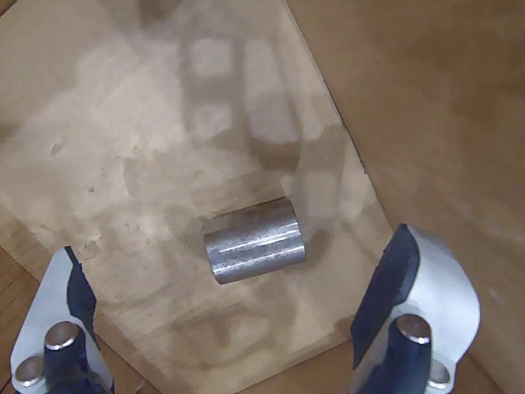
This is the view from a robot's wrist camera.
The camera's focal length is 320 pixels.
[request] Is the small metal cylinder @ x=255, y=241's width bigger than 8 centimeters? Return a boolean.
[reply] false
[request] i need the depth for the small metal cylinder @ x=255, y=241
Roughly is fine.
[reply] The depth is 18 centimeters.
